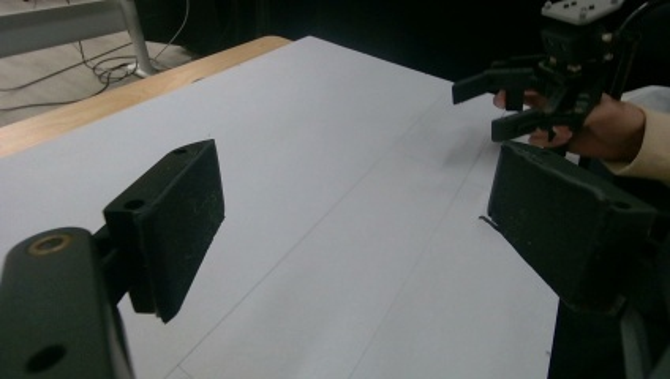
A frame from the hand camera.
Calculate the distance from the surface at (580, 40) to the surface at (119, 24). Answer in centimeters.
~205.8 cm

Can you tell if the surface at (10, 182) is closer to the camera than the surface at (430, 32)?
yes

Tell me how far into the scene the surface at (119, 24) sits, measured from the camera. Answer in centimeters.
~172.5 cm

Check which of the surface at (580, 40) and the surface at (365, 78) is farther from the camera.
the surface at (365, 78)

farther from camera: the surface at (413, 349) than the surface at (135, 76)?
no

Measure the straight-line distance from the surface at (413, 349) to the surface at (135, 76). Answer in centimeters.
~218.1 cm

